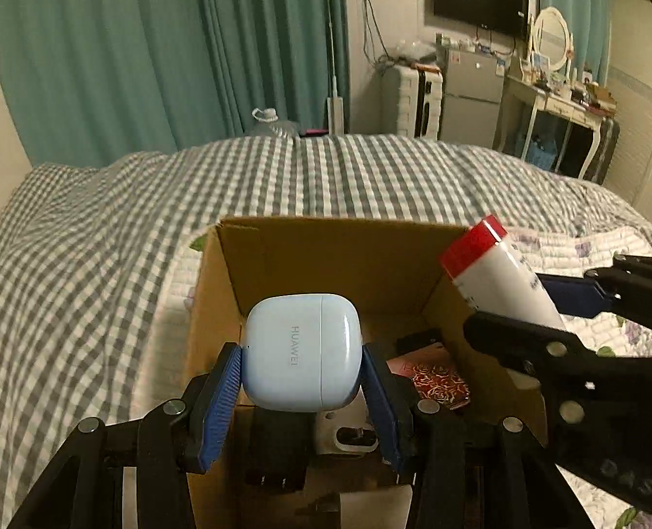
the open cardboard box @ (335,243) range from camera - 20.6 cm
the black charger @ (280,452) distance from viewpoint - 15.6 cm
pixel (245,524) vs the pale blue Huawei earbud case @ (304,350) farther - Pixel (245,524)
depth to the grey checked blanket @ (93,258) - 25.1 cm
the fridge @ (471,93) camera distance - 141.6 cm
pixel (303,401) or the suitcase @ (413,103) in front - Pixel (303,401)
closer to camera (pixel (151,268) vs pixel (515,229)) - Pixel (151,268)
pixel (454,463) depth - 5.4 cm
